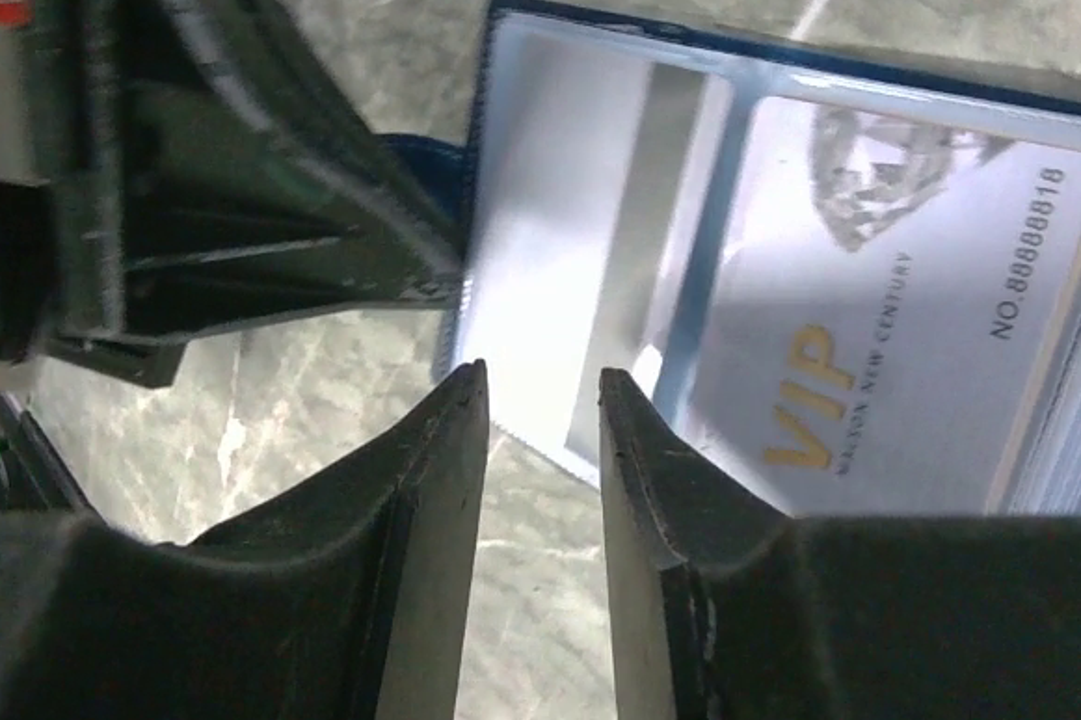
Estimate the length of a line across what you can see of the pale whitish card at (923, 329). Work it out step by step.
Real size: about 5.7 cm
Endpoints: (717, 283), (1054, 359)
Size in the image = sqrt((1054 - 717)^2 + (359 - 283)^2) = 345 px
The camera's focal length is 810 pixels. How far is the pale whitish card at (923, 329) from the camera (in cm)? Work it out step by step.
Distance from the camera = focal length * real size / size in the image = 810 * 5.7 / 345 = 13.4 cm
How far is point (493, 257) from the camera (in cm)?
19.6
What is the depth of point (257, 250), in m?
0.172
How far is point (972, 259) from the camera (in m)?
0.125
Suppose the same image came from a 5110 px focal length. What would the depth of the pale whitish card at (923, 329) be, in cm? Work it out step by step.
Distance from the camera = focal length * real size / size in the image = 5110 * 5.7 / 345 = 84.4 cm
